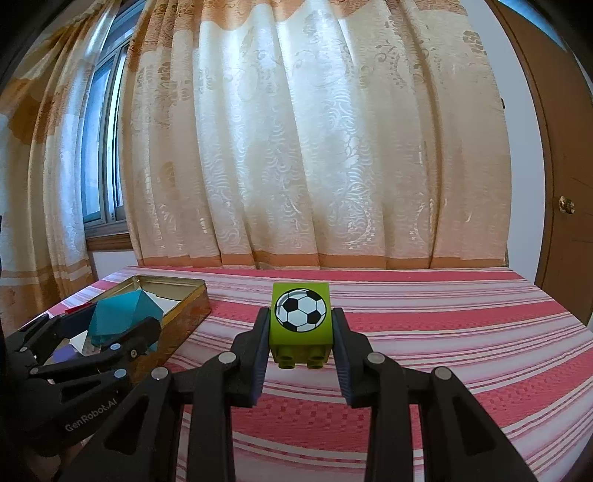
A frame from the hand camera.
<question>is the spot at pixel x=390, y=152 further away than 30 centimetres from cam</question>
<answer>Yes</answer>
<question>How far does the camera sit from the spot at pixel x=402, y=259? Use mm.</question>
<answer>481 millimetres</answer>
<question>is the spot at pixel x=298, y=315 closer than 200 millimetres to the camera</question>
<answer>Yes</answer>
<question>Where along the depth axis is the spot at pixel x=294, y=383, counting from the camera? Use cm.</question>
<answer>20.5 centimetres</answer>
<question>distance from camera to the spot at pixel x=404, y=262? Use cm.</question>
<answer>48.2 centimetres</answer>
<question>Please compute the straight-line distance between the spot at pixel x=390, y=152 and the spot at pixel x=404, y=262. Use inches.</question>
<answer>9.6 inches</answer>
